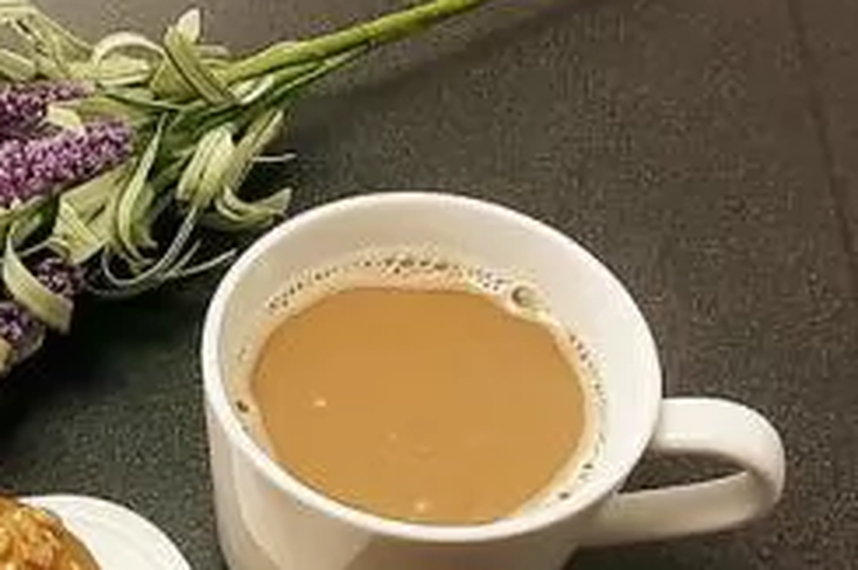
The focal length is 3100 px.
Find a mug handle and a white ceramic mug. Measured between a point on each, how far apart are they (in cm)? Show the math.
Mug handle: pixel (702, 498), depth ≈ 63.5 cm
White ceramic mug: pixel (464, 564), depth ≈ 61.0 cm
Offset across the image ≈ 5.4 cm
Depth offset = 63.5 - 61.0 = 2.5 cm
Distance = √(offset across the image² + depth offset²) = √(5.4² + 2.5²) = 6.0 cm
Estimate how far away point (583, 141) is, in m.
0.754
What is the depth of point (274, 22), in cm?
76.9
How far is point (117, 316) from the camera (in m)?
0.727
